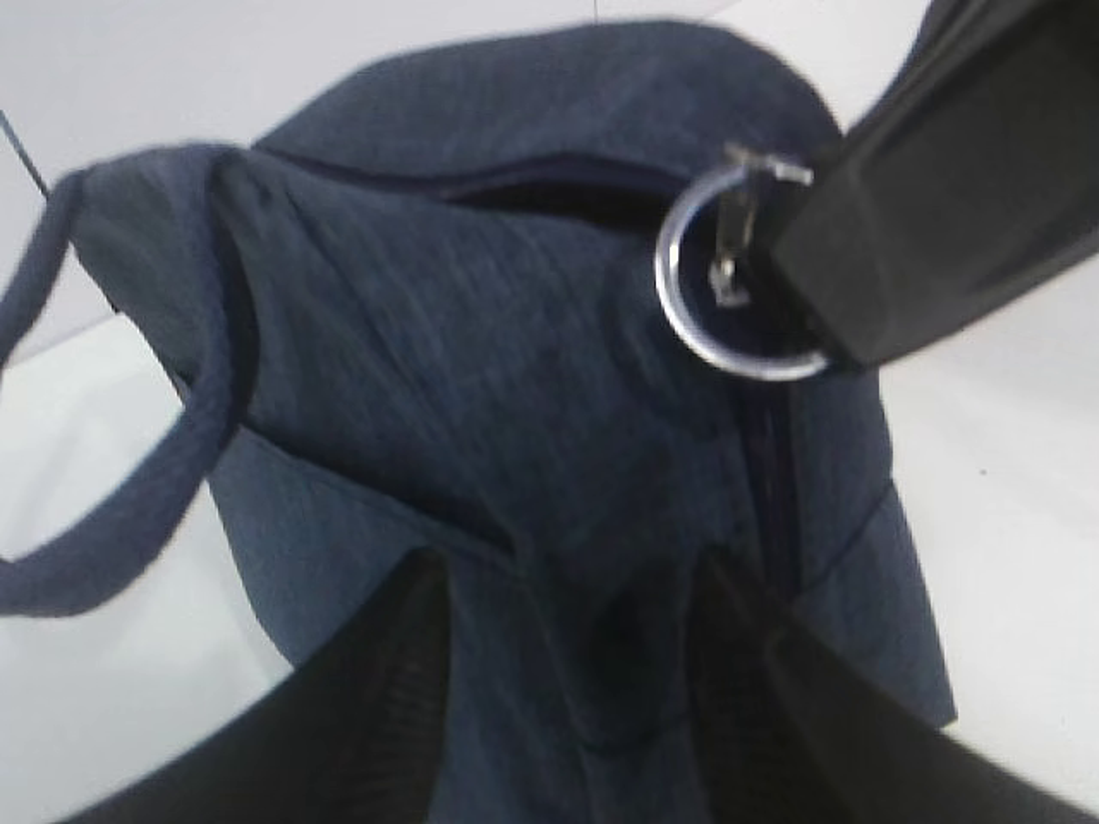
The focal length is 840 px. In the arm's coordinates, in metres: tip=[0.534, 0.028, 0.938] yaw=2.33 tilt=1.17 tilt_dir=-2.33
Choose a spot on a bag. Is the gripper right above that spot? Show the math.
Bag: at (509, 430)
Going straight down, the gripper lands at: (566, 618)
Offset right in the picture ≈ -0.006 m
Offset up in the picture ≈ 0.017 m
Picture right, in the arm's axes = (cos(yaw), sin(yaw)) = (cos(2.33), sin(2.33)) = (-0.688, 0.725)
Picture up, in the arm's axes = (-sin(yaw), cos(yaw)) = (-0.725, -0.688)
Move = offset right × picture right + offset up × picture up = -0.006 × (-0.688, 0.725) + 0.017 × (-0.725, -0.688) = (-0.008, -0.016) m
Goal = tip + move = (0.534, 0.028) + (-0.008, -0.016) = (0.526, 0.012) m
Distance to move = √((-0.008)² + (-0.016)²) = 0.018 m
Lined up (within 0.02 m)? 0.018 < 0.02, so yes
